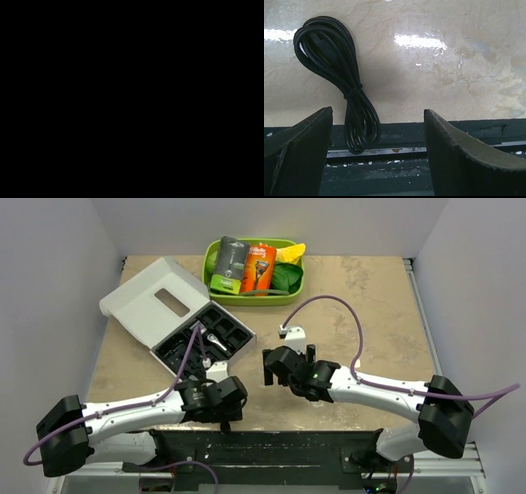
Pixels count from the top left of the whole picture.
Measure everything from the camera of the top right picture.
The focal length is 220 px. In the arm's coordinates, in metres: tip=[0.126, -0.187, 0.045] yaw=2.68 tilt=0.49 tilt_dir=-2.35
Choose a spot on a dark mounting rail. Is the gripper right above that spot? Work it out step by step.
Dark mounting rail: pixel (391, 180)
Going straight down, the gripper lands at: (371, 91)
Offset right in the image ~ 0.018 m
Offset up in the image ~ -0.099 m
Image right, in the arm's axes = (cos(yaw), sin(yaw)) = (cos(2.68), sin(2.68)) = (-0.895, 0.445)
Image up, in the arm's axes = (-sin(yaw), cos(yaw)) = (-0.445, -0.895)
Move = offset right * image right + offset up * image up = 0.018 * (-0.895, 0.445) + (-0.099) * (-0.445, -0.895) = (0.028, 0.097) m
Goal = tip + move = (0.126, -0.187) + (0.028, 0.097) = (0.154, -0.090) m
Length of the move = sqrt(0.028**2 + 0.097**2) = 0.101 m
Lined up (within 0.02 m)? 0.101 >= 0.02, so no
